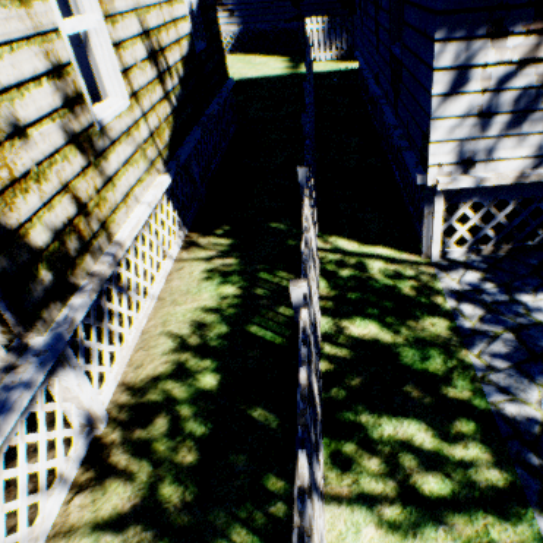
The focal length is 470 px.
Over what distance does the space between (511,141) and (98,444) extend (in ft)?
16.9

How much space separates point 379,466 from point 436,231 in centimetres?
328

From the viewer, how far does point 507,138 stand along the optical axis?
509 centimetres

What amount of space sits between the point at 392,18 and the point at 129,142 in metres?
4.41

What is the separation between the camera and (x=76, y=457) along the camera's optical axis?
154 inches

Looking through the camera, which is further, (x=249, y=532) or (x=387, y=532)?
(x=249, y=532)

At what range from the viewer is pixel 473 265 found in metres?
5.66

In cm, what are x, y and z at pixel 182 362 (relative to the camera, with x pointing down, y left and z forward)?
(96, 89, 490)

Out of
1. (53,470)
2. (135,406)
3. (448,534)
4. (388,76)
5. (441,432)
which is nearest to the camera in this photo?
(448,534)

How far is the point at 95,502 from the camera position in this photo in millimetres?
3575

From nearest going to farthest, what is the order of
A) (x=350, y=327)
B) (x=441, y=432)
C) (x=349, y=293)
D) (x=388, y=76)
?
(x=441, y=432) → (x=350, y=327) → (x=349, y=293) → (x=388, y=76)

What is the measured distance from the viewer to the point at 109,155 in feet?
17.1

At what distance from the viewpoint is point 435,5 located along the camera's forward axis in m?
4.67

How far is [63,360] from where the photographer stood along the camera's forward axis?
386cm

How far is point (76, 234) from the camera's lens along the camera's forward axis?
436 cm

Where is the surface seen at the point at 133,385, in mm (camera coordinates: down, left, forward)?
(1146, 1315, 4704)

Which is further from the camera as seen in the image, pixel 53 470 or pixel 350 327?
pixel 350 327

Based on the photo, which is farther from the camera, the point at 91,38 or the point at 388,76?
the point at 388,76

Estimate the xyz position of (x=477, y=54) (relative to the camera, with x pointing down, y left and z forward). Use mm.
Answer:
(-2102, -2064, 4750)

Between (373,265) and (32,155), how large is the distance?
12.4 ft

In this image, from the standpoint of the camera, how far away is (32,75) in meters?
4.13

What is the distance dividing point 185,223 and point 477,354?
5.01m

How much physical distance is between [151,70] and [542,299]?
5.66 m
